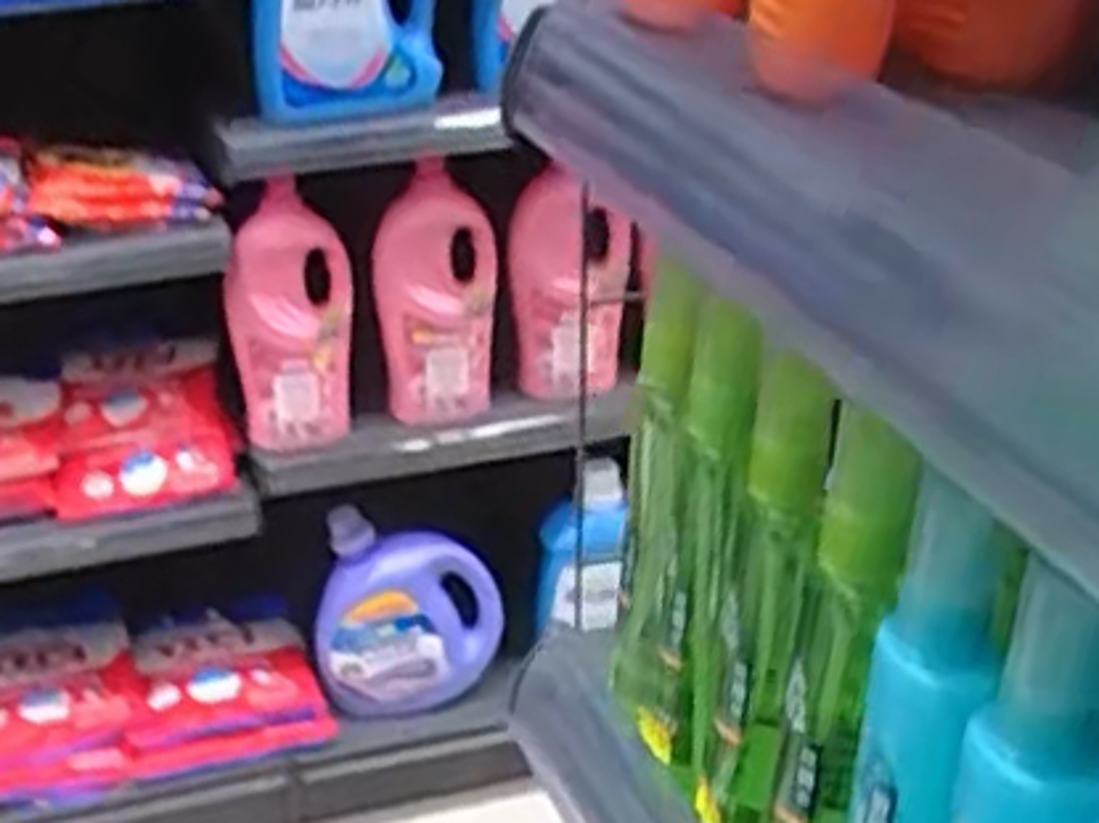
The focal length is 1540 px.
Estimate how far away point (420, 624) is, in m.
1.85
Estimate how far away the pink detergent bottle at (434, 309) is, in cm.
167.6
